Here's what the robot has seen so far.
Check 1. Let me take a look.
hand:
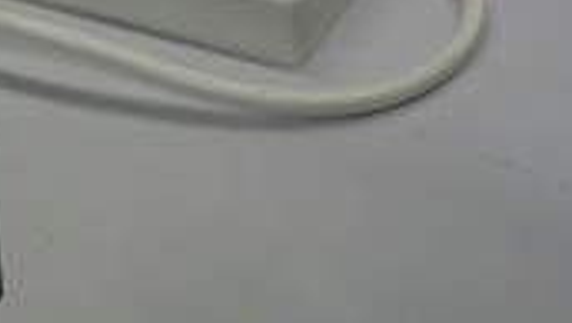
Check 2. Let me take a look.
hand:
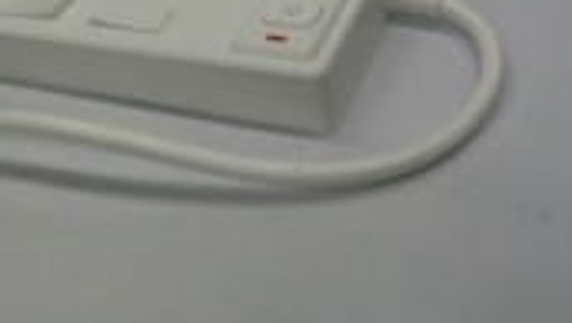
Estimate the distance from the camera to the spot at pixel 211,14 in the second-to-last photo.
About 21.9 cm
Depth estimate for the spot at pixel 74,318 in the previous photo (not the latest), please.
About 16.3 cm
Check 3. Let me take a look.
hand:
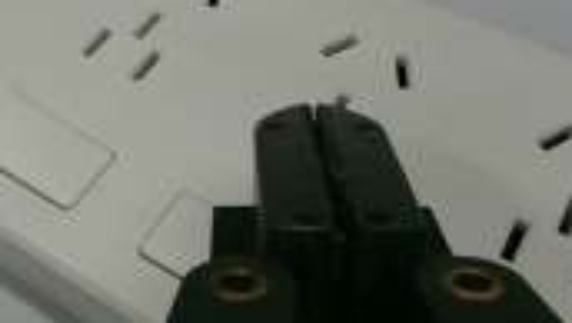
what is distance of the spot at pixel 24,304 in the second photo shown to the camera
About 20.0 cm
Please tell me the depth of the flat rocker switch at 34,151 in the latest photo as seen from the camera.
About 12.9 cm
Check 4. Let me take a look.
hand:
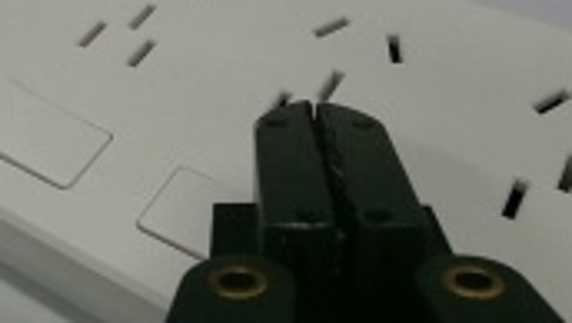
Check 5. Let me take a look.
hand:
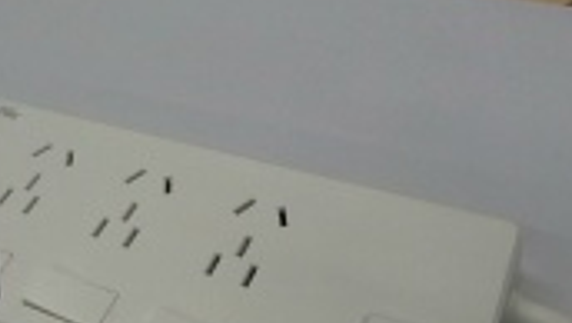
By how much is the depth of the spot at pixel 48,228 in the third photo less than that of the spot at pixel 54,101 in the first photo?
9.3 cm
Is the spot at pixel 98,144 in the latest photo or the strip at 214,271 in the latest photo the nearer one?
The strip at 214,271 in the latest photo
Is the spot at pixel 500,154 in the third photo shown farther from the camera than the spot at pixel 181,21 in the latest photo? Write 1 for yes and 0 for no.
0
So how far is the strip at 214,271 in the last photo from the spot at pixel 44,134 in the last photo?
About 10.0 cm
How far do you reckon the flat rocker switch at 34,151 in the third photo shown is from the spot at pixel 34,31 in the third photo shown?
About 3.1 cm
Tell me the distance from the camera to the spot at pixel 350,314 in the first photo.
About 16.0 cm
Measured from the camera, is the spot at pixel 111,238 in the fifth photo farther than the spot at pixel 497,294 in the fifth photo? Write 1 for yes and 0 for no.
1
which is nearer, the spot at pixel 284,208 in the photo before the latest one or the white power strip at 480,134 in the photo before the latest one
The spot at pixel 284,208 in the photo before the latest one
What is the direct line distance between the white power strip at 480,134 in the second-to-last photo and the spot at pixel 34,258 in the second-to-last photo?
About 8.1 cm
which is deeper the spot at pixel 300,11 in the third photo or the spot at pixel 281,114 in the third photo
The spot at pixel 300,11 in the third photo
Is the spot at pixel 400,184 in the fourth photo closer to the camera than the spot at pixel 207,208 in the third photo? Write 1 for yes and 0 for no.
1
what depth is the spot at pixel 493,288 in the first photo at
About 16.3 cm
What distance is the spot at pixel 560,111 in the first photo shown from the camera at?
About 19.9 cm
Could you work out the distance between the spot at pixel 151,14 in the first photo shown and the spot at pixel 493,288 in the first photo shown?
About 13.4 cm
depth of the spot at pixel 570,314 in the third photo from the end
About 11.2 cm
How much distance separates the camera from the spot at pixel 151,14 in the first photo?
About 23.0 cm
